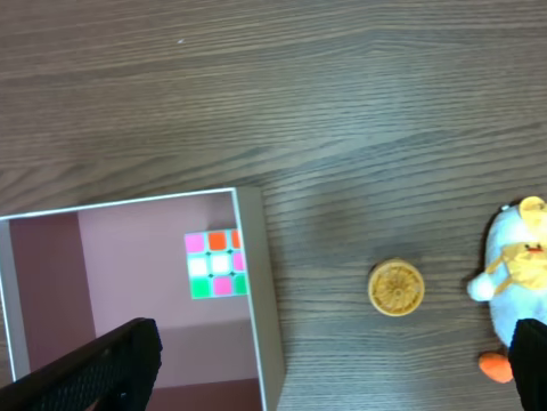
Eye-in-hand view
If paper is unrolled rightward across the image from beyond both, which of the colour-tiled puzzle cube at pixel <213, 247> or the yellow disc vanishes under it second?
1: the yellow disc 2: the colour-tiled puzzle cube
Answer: 1
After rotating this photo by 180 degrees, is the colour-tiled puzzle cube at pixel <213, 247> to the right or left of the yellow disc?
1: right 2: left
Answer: 1
